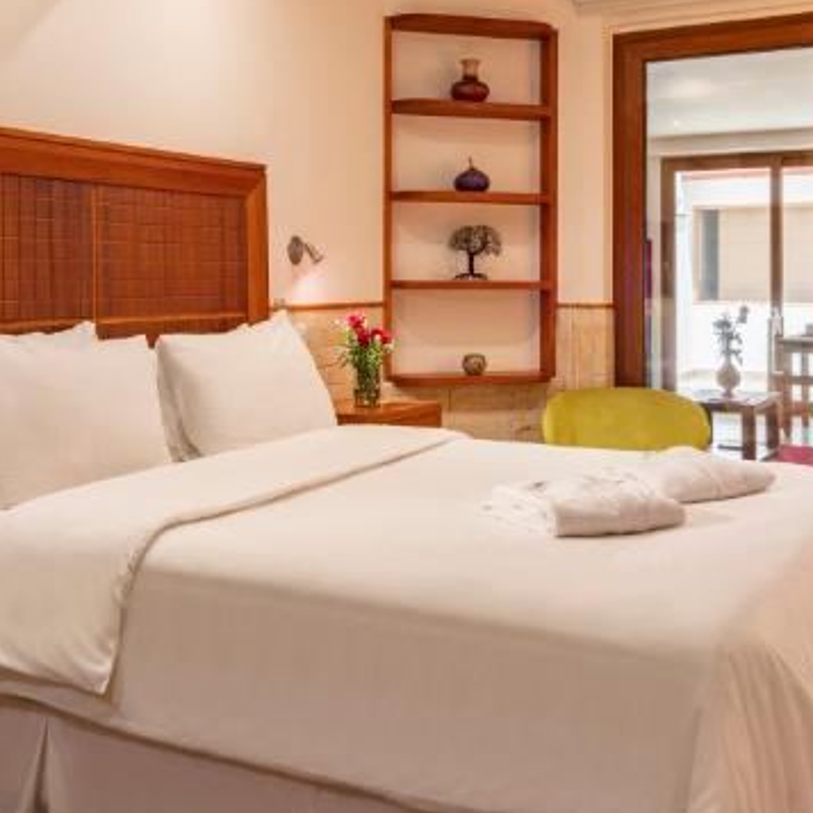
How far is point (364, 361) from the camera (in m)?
4.422
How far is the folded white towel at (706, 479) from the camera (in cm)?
264.6
